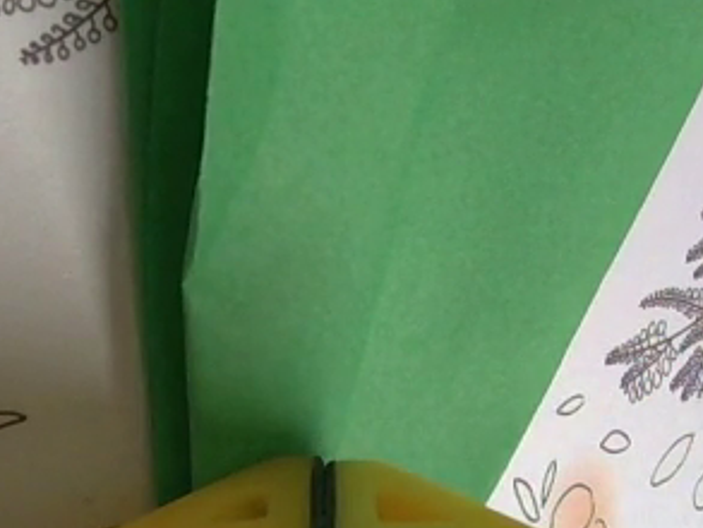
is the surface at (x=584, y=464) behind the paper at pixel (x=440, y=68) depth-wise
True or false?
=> true
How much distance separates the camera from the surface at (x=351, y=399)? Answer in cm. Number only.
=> 10.1
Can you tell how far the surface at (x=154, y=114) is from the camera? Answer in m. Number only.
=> 0.082
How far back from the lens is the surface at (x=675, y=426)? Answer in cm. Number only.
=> 14.3
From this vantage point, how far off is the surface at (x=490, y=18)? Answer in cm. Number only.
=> 10.4
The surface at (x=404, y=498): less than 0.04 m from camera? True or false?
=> false
